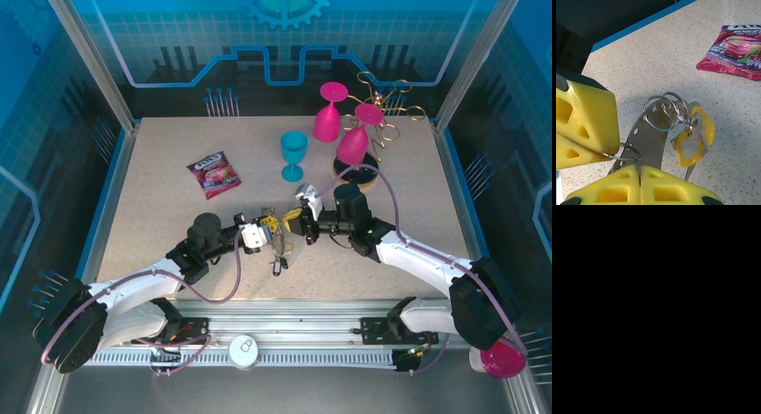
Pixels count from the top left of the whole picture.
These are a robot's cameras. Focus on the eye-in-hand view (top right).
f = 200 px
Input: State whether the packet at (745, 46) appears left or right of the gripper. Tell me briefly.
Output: Right!
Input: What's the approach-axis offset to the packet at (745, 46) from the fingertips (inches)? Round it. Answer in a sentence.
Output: That'd be 12 inches.
